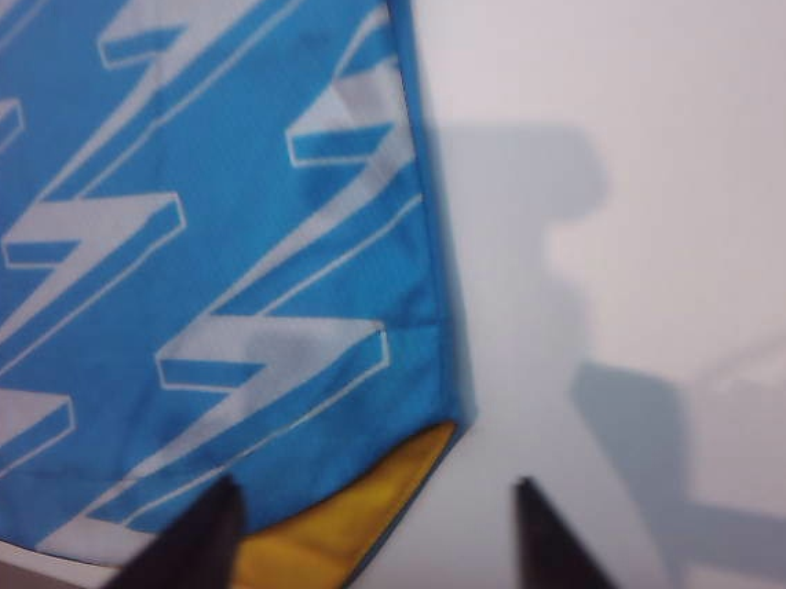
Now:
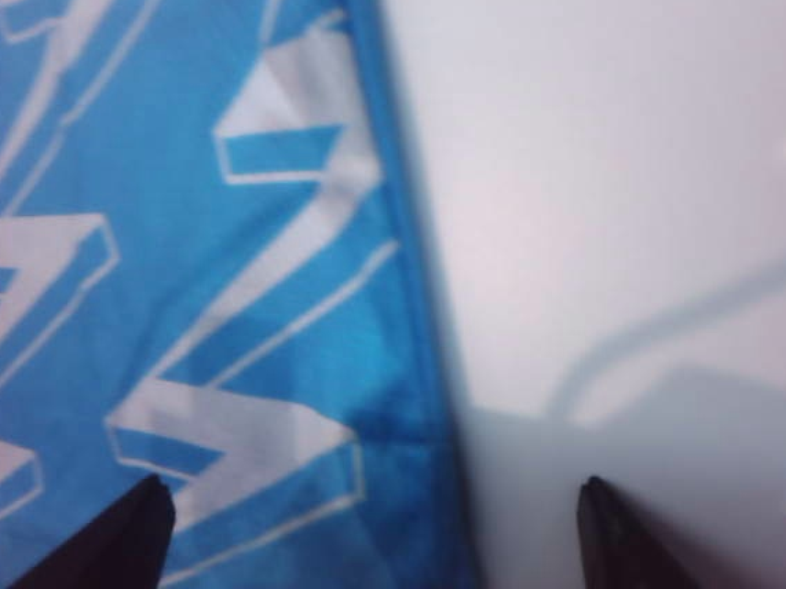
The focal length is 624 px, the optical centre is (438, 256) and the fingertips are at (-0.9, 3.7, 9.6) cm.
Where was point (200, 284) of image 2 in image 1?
[259, 239]
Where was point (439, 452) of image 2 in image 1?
[444, 328]
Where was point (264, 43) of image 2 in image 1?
[337, 75]
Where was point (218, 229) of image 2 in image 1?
[279, 199]
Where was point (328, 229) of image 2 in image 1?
[369, 193]
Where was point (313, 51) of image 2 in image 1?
[376, 80]
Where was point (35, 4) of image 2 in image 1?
[138, 42]
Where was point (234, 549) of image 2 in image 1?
[268, 437]
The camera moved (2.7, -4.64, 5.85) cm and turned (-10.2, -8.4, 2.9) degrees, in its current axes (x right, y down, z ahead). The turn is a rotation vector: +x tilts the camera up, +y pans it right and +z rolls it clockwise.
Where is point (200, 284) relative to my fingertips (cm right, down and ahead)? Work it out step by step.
In image 1: (259, 239)
Lens distortion: small
With the camera's turn undone = (259, 239) rotated by (10.2, 8.4, -2.9) degrees = (349, 135)
Parallax in x = 349 - 200 = 149 px
Pixels from centre = 349 - 438 = -89 px
Depth = (focal length · move right - pixels from centre · move ahead) / parallax = (624 · 2.7 - (-89) · 5.85) / 149 = (1684.8 - (-520.65)) / 149 = 2205.45 / 149 = 14.8 cm
Right of the camera = (x - centre x) · depth / focal length = (200 - 438) · 14.8 / 624 = -5.6 cm
Down from the camera = (y - centre y) · depth / focal length = (284 - 256) · 14.8 / 624 = 0.7 cm
Offset = (right, down, depth) - fingertips = (-5.6, 0.7, 14.8) - (-0.9, 3.7, 9.6) = (-4.7, -3.0, 5.2) cm
Would closing now pinch that exact spot? no
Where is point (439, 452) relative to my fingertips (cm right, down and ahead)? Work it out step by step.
In image 1: (444, 328)
Lens distortion: small
With the camera's turn undone = (444, 328) rotated by (10.2, 8.4, -2.9) degrees = (537, 214)
Parallax in y = 214 - 452 = -238 px
Pixels from centre = 214 - 256 = -42 px
Depth = (focal length · move down - pixels from centre · move ahead) / parallax = (624 · (-4.64) - (-42) · 5.85) / (-238) = (-2895.36 - (-245.7)) / (-238) = -2649.66 / (-238) = 11.1 cm
Right of the camera = (x - centre x) · depth / focal length = (439 - 438) · 11.1 / 624 = 0.0 cm
Down from the camera = (y - centre y) · depth / focal length = (452 - 256) · 11.1 / 624 = 3.5 cm
Offset = (right, down, depth) - fingertips = (0.0, 3.5, 11.1) - (-0.9, 3.7, 9.6) = (0.9, -0.2, 1.5) cm
Would closing now pinch that exact spot? maybe
